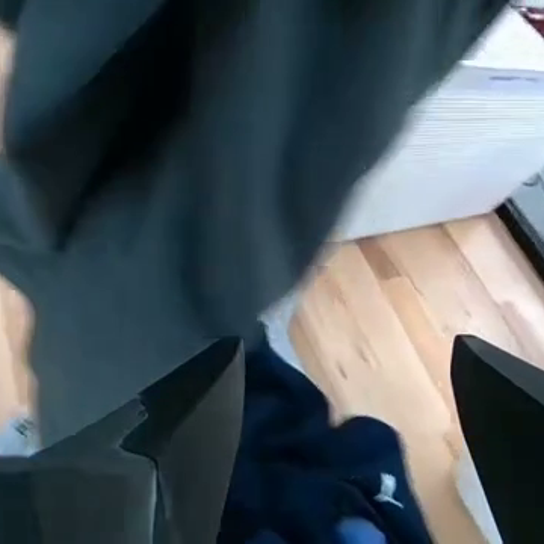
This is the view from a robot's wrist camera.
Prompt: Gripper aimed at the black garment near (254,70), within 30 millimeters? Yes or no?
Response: No

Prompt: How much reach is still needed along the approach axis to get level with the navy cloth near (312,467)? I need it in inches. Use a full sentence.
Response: To be level with the navy cloth near (312,467), the gripper must still advance 5.1 inches.

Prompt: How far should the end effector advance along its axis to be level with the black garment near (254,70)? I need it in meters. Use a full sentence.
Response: Counting only the direction the gripper points, the black garment near (254,70) is ahead of the jaw tips by 0.007 meters.

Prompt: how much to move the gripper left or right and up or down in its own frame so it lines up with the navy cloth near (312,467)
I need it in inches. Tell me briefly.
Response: Move the gripper 0.2 inches left and 5.9 inches down.

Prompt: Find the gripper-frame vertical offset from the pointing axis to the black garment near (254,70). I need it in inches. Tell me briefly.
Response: It's 2.3 inches up.

